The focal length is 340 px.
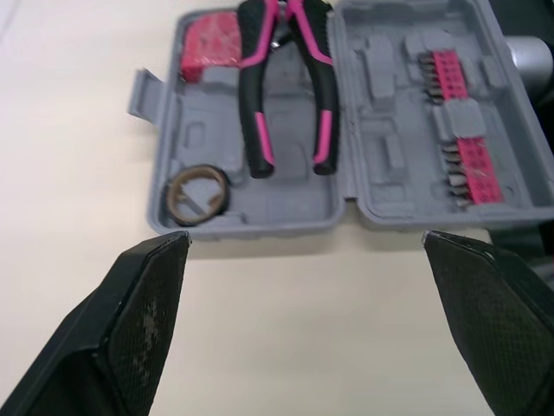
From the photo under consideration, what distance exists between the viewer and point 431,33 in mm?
252

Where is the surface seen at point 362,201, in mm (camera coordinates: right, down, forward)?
(49, -4, 200)

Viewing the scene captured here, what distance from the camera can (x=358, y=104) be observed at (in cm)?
23.1

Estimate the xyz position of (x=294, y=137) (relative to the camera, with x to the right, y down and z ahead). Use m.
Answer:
(0.011, -0.049, 0.236)

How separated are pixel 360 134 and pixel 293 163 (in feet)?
0.15

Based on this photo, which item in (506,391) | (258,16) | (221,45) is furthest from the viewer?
(221,45)

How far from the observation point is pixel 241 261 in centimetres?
20.9

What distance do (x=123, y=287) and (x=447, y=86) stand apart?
24.2cm

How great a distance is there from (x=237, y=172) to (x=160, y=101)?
0.268 feet

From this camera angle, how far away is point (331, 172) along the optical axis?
17.1 cm

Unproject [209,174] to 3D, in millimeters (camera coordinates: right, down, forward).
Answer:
(-45, -22, 224)

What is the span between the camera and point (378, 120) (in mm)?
234

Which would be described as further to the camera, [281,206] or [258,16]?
[281,206]

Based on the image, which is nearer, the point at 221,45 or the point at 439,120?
the point at 439,120

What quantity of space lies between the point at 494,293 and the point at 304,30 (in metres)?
0.16

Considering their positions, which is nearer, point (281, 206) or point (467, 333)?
point (467, 333)

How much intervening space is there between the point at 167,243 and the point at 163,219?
13.9 centimetres

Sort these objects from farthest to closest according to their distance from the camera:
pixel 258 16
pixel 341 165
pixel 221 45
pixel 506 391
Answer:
pixel 221 45
pixel 341 165
pixel 258 16
pixel 506 391

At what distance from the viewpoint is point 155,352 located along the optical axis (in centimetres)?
7.2

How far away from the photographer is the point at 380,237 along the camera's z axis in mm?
208

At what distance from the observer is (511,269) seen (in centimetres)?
6.8

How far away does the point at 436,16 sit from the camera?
268mm

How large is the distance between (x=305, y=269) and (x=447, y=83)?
159 mm
